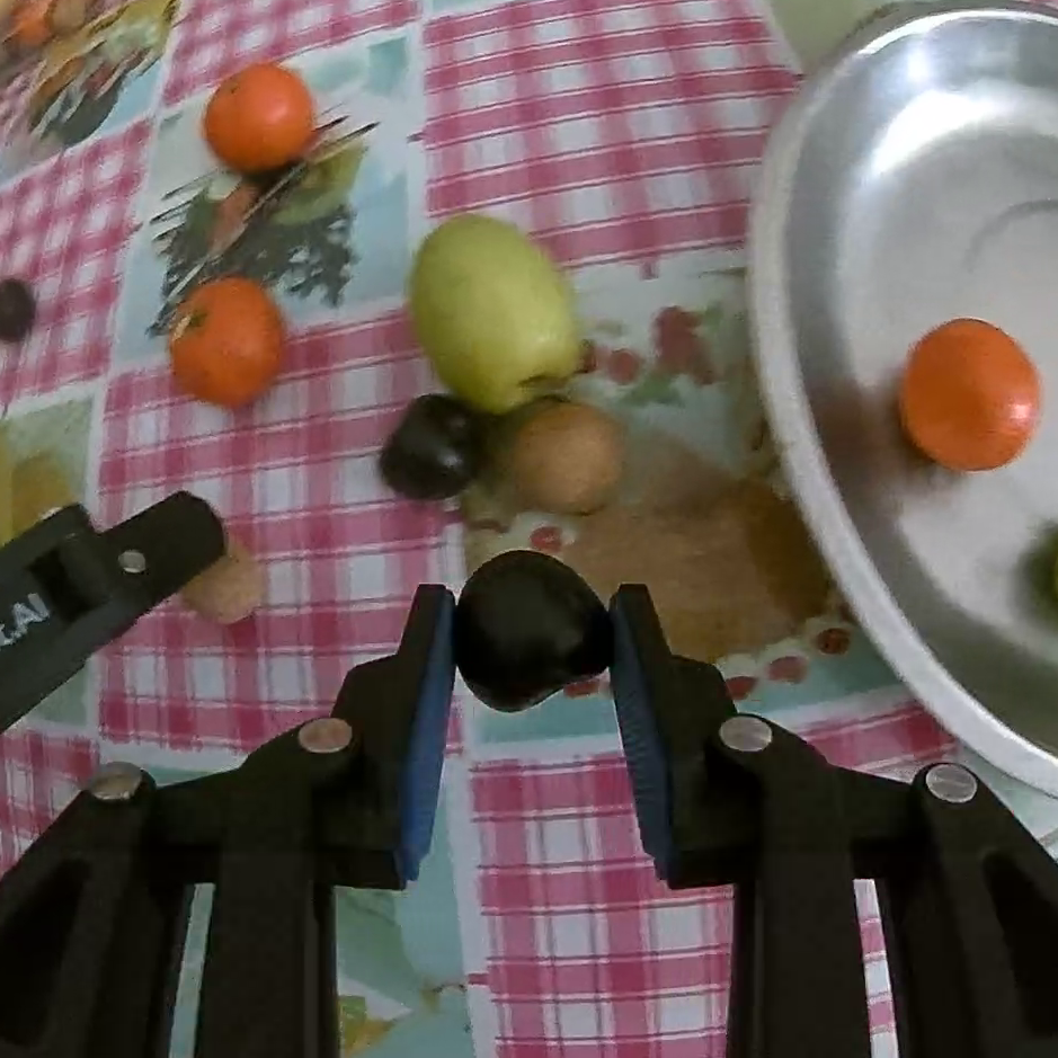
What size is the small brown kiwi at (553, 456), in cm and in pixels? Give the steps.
Real size ≈ 2.7 cm
Edges: (507, 456), (624, 456)
Size in the image = 624 − 507 = 117 px
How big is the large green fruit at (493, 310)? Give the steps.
Real size ≈ 4.8 cm
Edges: (448, 220), (536, 396)
Size in the image = √((536 − 448)² + (396 − 220)²) = 197 px
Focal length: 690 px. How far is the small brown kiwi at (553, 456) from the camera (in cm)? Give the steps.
Distance = focal length × real size / size in the image = 690 × 2.7 / 117 = 15.9 cm
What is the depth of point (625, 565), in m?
0.16
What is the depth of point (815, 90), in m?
0.15
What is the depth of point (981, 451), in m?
0.13
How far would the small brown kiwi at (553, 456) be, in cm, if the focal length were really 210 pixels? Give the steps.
Distance = focal length × real size / size in the image = 210 × 2.7 / 117 = 4.8 cm
